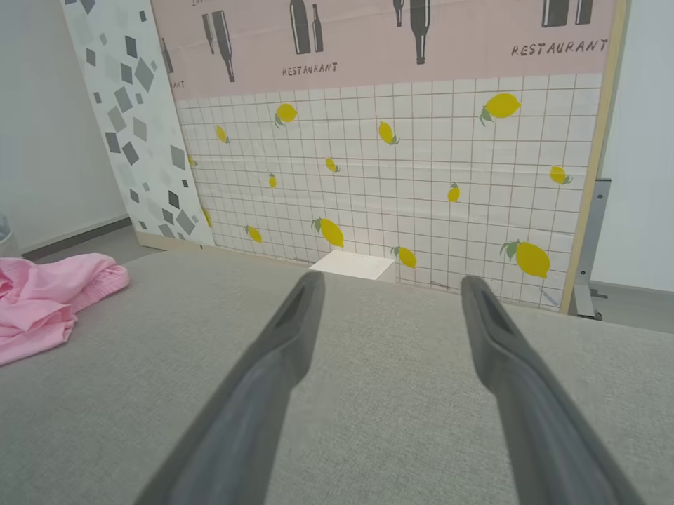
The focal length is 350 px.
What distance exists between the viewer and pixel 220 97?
3.669 feet

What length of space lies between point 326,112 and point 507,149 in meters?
0.479

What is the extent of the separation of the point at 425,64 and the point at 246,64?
0.533 m

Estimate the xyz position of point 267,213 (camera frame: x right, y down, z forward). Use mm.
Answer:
(-232, -133, 1225)

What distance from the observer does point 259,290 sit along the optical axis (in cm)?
48.0

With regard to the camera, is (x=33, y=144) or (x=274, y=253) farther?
(x=33, y=144)

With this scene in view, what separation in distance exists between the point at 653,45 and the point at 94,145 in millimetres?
2332

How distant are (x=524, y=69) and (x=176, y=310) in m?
0.753

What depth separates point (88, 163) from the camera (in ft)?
6.406

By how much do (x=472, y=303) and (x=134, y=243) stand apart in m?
2.064

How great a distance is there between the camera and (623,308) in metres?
0.843

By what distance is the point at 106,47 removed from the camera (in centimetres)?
131.0

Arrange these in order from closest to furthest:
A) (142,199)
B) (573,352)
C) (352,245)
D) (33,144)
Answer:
(573,352) < (352,245) < (142,199) < (33,144)

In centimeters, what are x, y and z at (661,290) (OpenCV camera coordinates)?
(81.9, 9.8, 77.6)

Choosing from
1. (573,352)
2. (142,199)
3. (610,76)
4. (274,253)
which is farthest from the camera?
(142,199)

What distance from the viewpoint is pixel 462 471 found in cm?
21.6

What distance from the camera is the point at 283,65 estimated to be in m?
0.951

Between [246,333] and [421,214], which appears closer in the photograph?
[246,333]

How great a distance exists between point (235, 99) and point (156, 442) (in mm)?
1027

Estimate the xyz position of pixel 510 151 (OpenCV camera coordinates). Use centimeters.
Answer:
(38.5, -22.5, 72.8)

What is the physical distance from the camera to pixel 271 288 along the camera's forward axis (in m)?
0.481

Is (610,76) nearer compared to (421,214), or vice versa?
(610,76)

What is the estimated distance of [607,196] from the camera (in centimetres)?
74.8
